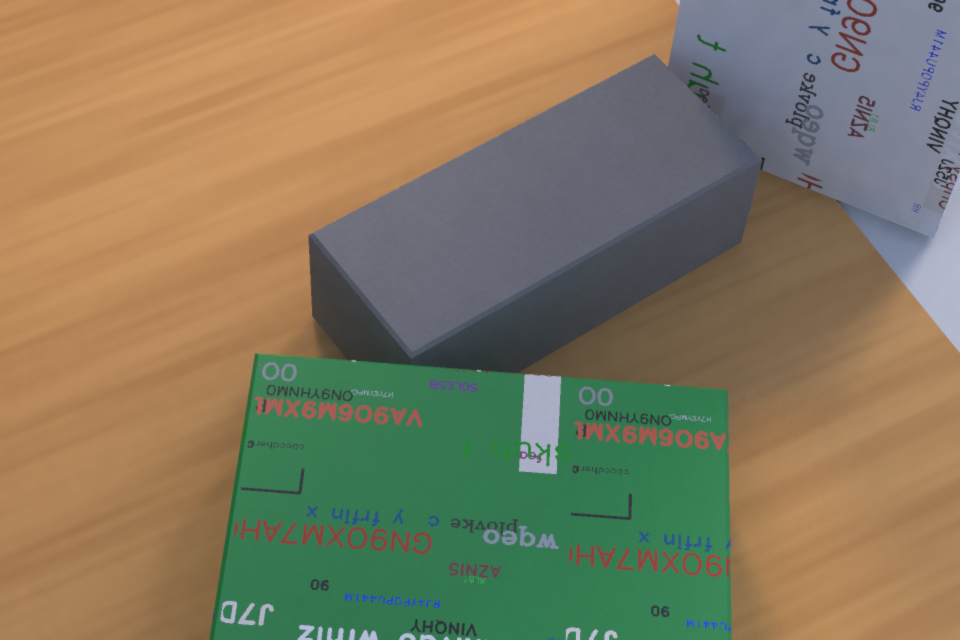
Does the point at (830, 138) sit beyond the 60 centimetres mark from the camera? No
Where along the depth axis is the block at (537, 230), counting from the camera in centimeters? About 34.8 centimetres
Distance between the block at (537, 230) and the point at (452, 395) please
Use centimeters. About 3.9 centimetres
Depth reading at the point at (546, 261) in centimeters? About 34.4 centimetres
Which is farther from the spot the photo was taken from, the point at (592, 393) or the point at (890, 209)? The point at (890, 209)
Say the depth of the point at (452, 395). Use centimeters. About 32.7 centimetres
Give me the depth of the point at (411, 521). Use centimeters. About 31.2 centimetres
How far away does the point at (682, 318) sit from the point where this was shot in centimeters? About 37.1 centimetres
